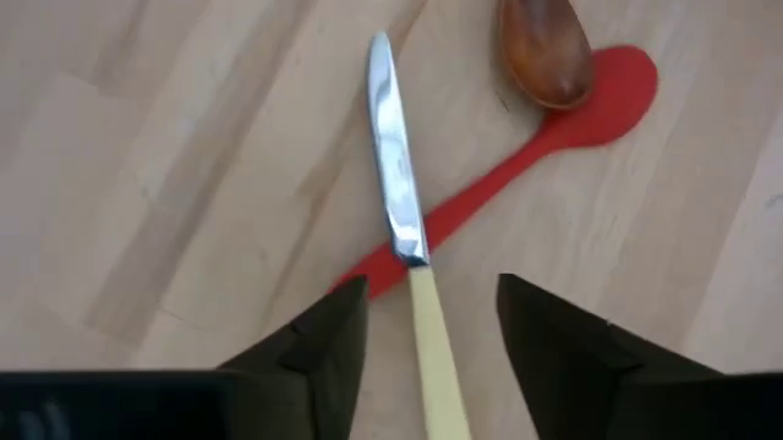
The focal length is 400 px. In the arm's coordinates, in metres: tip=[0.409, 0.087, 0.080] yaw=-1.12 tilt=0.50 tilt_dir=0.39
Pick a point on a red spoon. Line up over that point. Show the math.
Red spoon: at (537, 154)
Where the gripper would land: (411, 286)
Error right in the picture: about 0.060 m
Error up in the picture: about 0.061 m
Picture right, in the arm's axes = (cos(yaw), sin(yaw)) = (cos(-1.12), sin(-1.12)) = (0.436, -0.900)
Picture up, in the arm's axes = (-sin(yaw), cos(yaw)) = (0.900, 0.436)
Move = error right * picture right + error up * picture up = 0.060 * (0.436, -0.900) + 0.061 * (0.900, 0.436) = (0.081, -0.027) m
New position = tip + move = (0.409, 0.087) + (0.081, -0.027) = (0.490, 0.060) m
Distance to move = sqrt(0.081^2 + (-0.027)^2) = 0.085 m
Lined up before the move (within 0.02 m)? 0.085 >= 0.02, so no
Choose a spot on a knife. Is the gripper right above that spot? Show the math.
Knife: at (406, 245)
Where the gripper would land: (411, 286)
Error right in the picture: about -0.002 m
Error up in the picture: about 0.018 m
Picture right, in the arm's axes = (cos(yaw), sin(yaw)) = (cos(-1.12), sin(-1.12)) = (0.436, -0.900)
Picture up, in the arm's axes = (-sin(yaw), cos(yaw)) = (0.900, 0.436)
Move = error right * picture right + error up * picture up = -0.002 * (0.436, -0.900) + 0.018 * (0.900, 0.436) = (0.015, 0.010) m
New position = tip + move = (0.409, 0.087) + (0.015, 0.010) = (0.424, 0.097) m
Distance to move = sqrt(0.015^2 + 0.010^2) = 0.018 m
Lined up (within 0.02 m)? 0.018 < 0.02, so yes
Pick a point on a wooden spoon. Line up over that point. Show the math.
Wooden spoon: at (546, 51)
Where the gripper would land: (411, 286)
Error right in the picture: about 0.061 m
Error up in the picture: about 0.106 m
Picture right, in the arm's axes = (cos(yaw), sin(yaw)) = (cos(-1.12), sin(-1.12)) = (0.436, -0.900)
Picture up, in the arm's axes = (-sin(yaw), cos(yaw)) = (0.900, 0.436)
Move = error right * picture right + error up * picture up = 0.061 * (0.436, -0.900) + 0.106 * (0.900, 0.436) = (0.122, -0.009) m
New position = tip + move = (0.409, 0.087) + (0.122, -0.009) = (0.531, 0.078) m
Distance to move = sqrt(0.122^2 + (-0.009)^2) = 0.122 m
Lined up before the move (within 0.02 m)? 0.122 >= 0.02, so no
